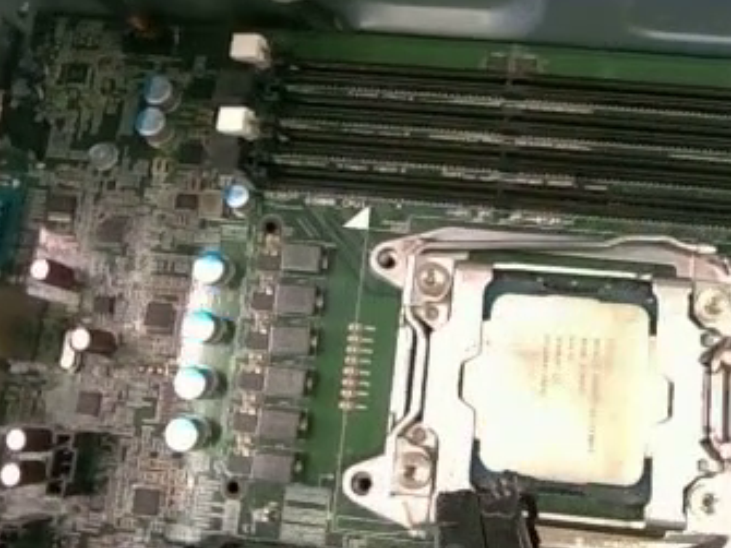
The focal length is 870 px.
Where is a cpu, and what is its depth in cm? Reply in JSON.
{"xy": [557, 385], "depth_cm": 21.0}
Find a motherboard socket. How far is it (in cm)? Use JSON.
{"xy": [424, 426], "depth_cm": 21.3}
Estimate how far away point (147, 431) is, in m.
0.221
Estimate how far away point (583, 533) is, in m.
0.207
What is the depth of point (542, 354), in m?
0.212
